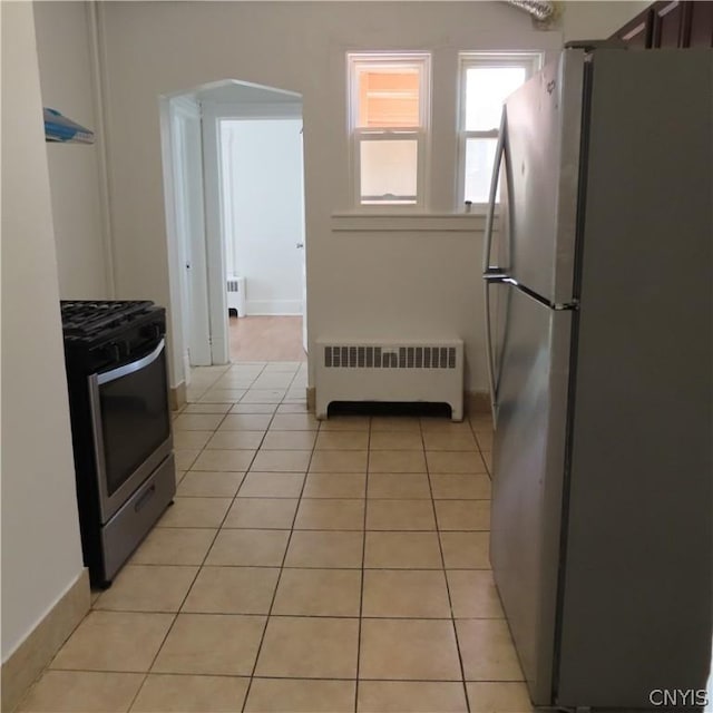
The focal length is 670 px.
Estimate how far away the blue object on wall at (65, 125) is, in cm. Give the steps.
Edge pixels: (44, 132), (93, 132)
True size ≈ 18.4 cm
Size in the image = 93 - 44 = 49 px
Distance = focal length × true size / size in the image = 670 × 18.4 / 49 = 251.6 cm
